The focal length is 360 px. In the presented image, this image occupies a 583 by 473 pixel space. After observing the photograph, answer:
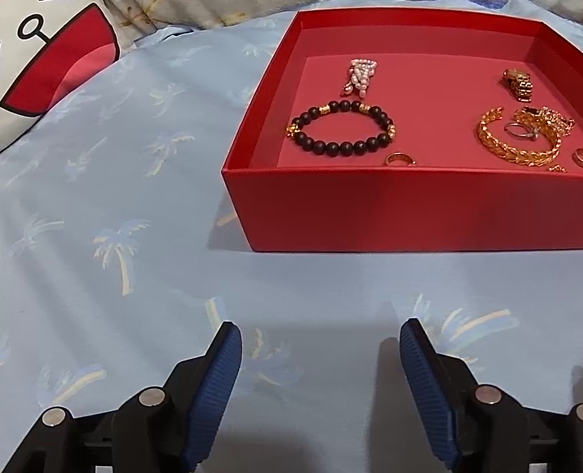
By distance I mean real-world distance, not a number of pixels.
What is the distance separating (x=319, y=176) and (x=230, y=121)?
15.2cm

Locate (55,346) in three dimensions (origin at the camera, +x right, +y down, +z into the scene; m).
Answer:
(-0.118, 0.054, 0.143)

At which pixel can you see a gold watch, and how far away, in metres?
[518,82], 0.220 metres

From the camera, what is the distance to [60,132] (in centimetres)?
31.8

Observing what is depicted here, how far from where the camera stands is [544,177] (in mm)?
107

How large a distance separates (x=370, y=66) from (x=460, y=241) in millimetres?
190

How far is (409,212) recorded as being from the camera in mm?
132

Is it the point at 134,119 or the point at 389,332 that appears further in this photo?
the point at 134,119

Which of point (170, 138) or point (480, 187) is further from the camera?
point (170, 138)

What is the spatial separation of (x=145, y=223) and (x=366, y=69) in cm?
20.3

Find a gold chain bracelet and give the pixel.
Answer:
(516, 145)

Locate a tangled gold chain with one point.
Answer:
(553, 121)

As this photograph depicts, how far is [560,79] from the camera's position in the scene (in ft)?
0.725

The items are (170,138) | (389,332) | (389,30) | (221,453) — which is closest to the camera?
(221,453)

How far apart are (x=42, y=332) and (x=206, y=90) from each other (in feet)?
0.770

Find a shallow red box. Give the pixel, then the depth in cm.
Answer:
[458, 217], 13.0 cm

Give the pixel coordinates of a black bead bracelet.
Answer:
(345, 128)

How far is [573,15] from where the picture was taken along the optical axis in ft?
0.997

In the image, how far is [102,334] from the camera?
145mm

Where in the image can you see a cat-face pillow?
(0, 49)

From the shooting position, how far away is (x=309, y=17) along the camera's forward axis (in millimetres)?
281

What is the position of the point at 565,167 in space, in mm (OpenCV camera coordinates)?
(171, -43, 172)

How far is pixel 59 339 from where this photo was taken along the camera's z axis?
145mm
